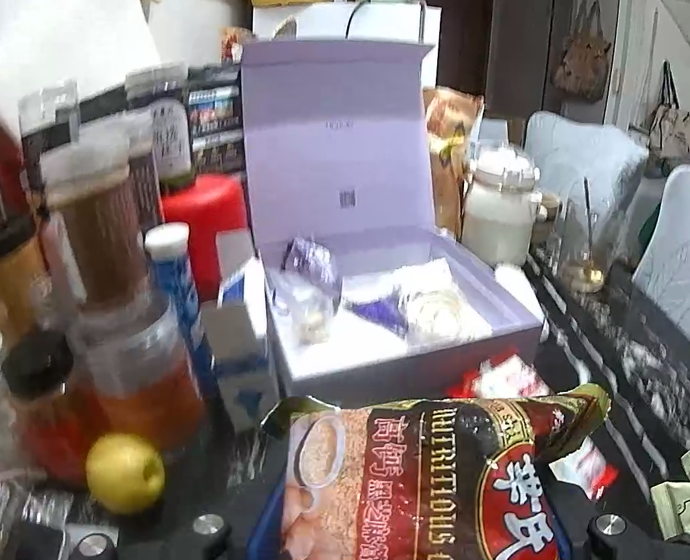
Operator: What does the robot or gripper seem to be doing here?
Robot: Handling a bag of packaged food.
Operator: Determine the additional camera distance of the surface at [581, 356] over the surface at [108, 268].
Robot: 5.6 in
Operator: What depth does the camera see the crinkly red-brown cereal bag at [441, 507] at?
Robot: 2.6 in
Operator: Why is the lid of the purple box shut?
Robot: It isn't; the lid is open.
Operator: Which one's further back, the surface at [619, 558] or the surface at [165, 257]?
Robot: The surface at [165, 257]
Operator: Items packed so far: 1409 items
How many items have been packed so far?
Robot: 1409 items
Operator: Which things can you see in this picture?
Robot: There's a lilac box, a food bag, jars and bottles, a yellow fruit, a white canister, small packets and pale chairs around a dark table.
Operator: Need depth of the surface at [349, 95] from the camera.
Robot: 18.2 in
